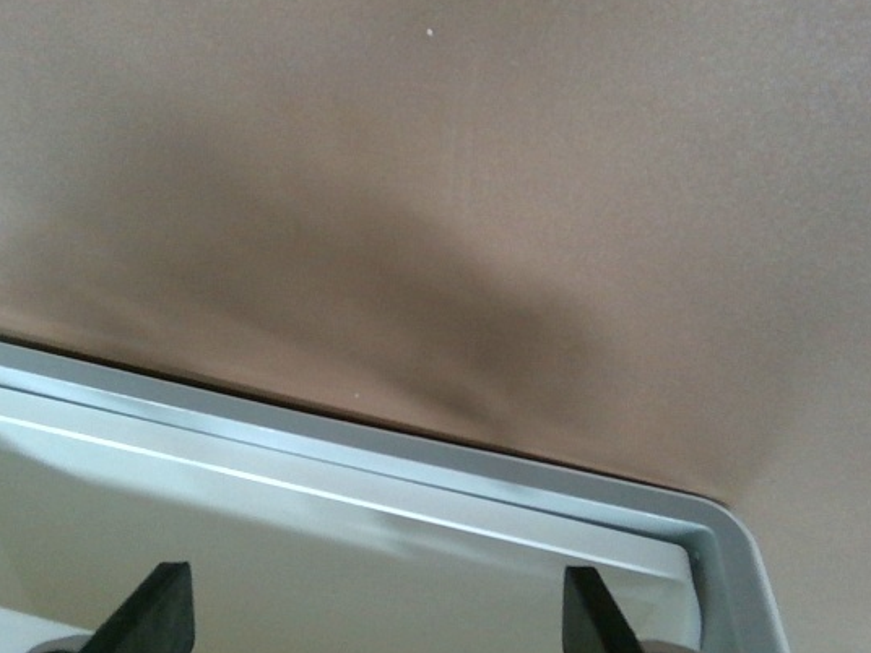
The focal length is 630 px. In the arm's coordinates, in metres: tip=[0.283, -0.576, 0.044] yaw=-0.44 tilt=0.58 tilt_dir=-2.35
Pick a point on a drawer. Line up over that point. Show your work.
Drawer: at (382, 486)
Where the gripper would land: (378, 600)
Error right in the image ≈ -0.008 m
Error up in the image ≈ 0.004 m
Image right, in the arm's axes = (cos(yaw), sin(yaw)) = (cos(-0.44), sin(-0.44)) = (0.905, -0.426)
Image up, in the arm's axes = (-sin(yaw), cos(yaw)) = (0.426, 0.905)
Move = error right * image right + error up * image up = -0.008 * (0.905, -0.426) + 0.004 * (0.426, 0.905) = (-0.006, 0.007) m
Target = tip + move = (0.283, -0.576) + (-0.006, 0.007) = (0.277, -0.569) m
Length of the move = sqrt((-0.006)^2 + 0.007^2) = 0.009 m
Lined up before moving (within 0.02 m)? 0.009 < 0.02, so yes
